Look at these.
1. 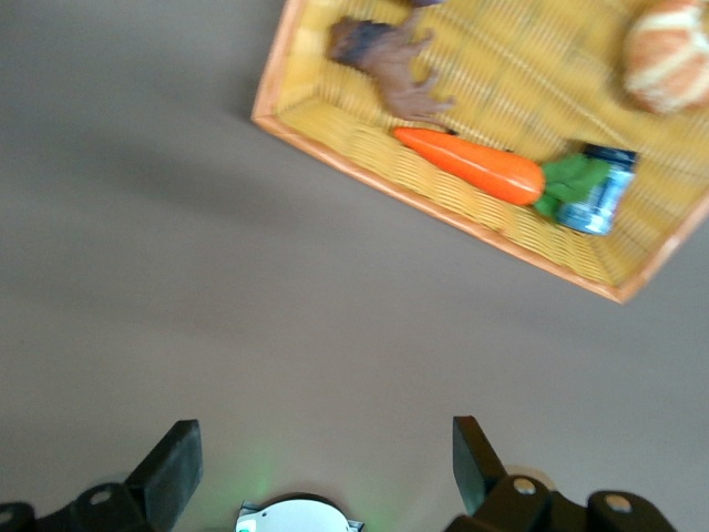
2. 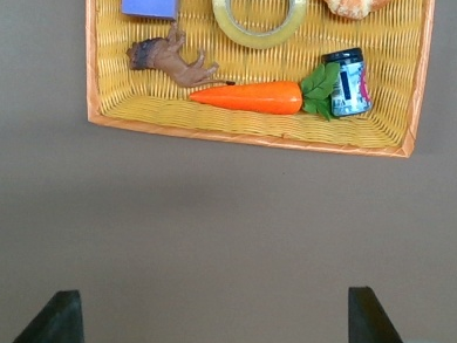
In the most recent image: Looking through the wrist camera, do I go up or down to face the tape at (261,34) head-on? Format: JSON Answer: {"estimate": "up"}
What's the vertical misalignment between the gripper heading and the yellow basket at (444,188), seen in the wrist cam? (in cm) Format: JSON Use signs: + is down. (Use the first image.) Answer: {"down_cm": -10.4}
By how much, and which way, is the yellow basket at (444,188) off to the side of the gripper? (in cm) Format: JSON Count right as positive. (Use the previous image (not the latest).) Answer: {"right_cm": 9.2}
